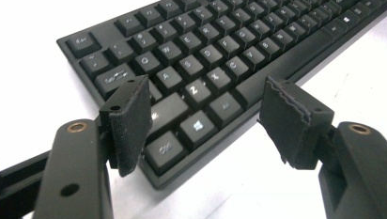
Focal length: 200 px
Query: From the camera, how far is the keyboard seen at 205,57 (cm)? Digits only.
Result: 14.8
Query: From the camera, how far is the spot at pixel 267,69 (cm)? Digits only.
Result: 15.4
Query: From the camera, how far is the spot at pixel 82,44 (cm)? Digits only.
Result: 14.0
Query: From the camera, how far is the spot at pixel 200,205 (cm)? Digits only.
Result: 11.9
Query: From the camera, how far is the spot at pixel 293,106 (cm)? Digits only.
Result: 8.1
Query: From the camera, how far is the spot at pixel 277,57 (cm)? Digits only.
Result: 16.8
Query: In this picture, how far from the camera is the spot at pixel 37,12 (cm)? Digits only.
Result: 17.5
